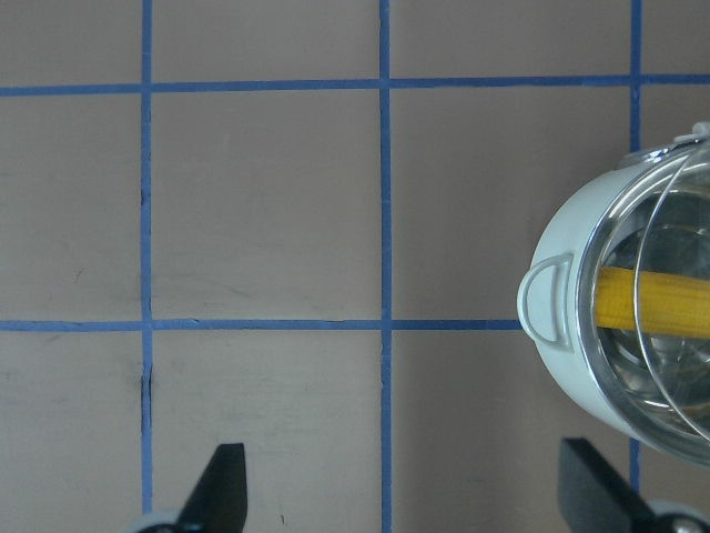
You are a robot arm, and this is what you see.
the spot at pixel column 687, row 449 camera depth:
37.6 cm
measured depth of the spot at pixel column 546, row 37:
50.1 cm
range to the spot at pixel column 337, row 368:
50.7 cm
camera-to-spot at pixel column 646, row 274 distance:
41.6 cm
camera range to the spot at pixel column 200, row 318:
51.3 cm
